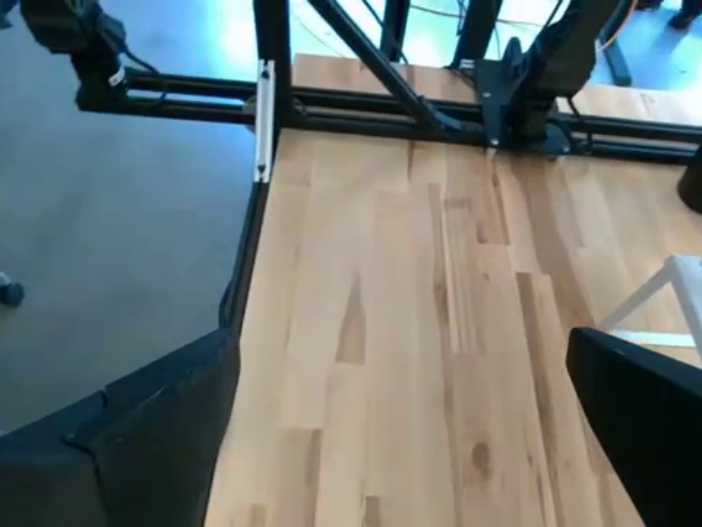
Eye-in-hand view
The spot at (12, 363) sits 1.35 m from the camera.
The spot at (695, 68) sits 2.43 m from the camera.
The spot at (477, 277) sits 0.58 m from the camera.
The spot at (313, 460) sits 0.45 m from the camera.
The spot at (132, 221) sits 1.65 m from the camera.
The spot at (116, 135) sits 1.89 m from the camera.
